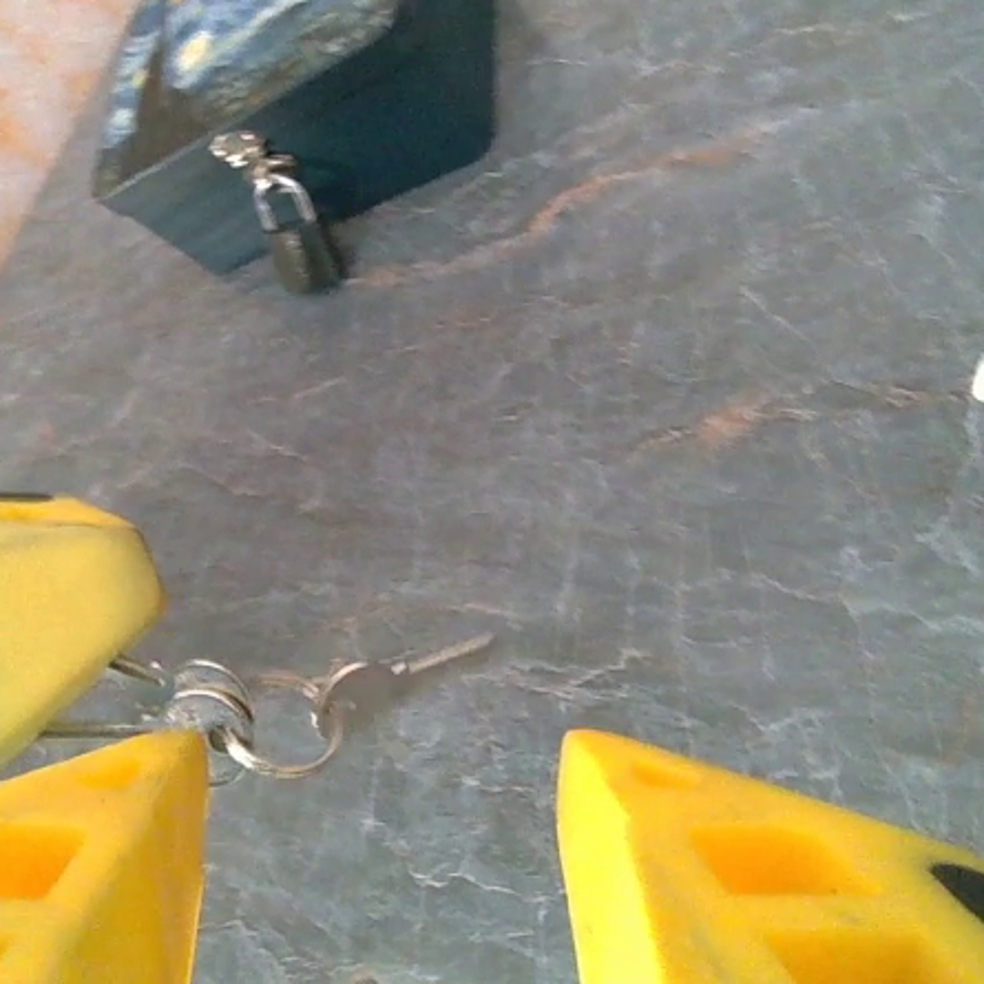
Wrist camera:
What side-to-side motion aligns the claw with the blue swirl-painted tin box at pixel column 297, row 23?
1.3 inches left
Along the approach vector, what's the offset from the TCP to the blue swirl-painted tin box at pixel column 297, row 23?
approx. 12.1 inches
Vertical offset of the blue swirl-painted tin box at pixel column 297, row 23 w.r.t. gripper axis, end-effector frame.
2.9 inches up
